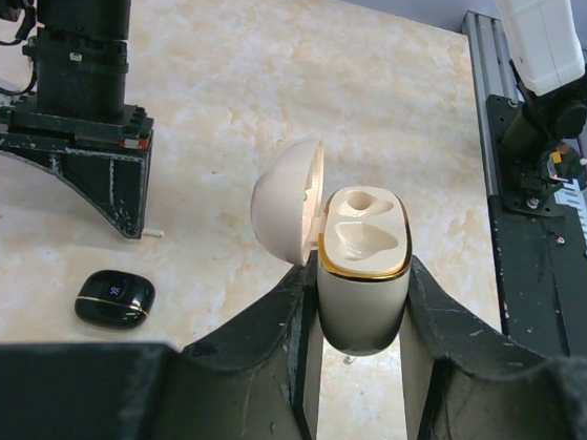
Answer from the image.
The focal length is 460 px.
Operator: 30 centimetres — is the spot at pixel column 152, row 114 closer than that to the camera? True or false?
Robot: false
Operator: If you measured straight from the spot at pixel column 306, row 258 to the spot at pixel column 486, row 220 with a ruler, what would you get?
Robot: roughly 42.3 centimetres
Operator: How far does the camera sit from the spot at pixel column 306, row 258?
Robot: roughly 12.2 centimetres
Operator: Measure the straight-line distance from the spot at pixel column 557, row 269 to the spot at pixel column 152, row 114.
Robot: roughly 46.5 centimetres
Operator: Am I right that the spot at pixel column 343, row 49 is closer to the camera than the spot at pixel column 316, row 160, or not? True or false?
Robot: false
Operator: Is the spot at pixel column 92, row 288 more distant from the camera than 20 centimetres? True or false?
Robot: true
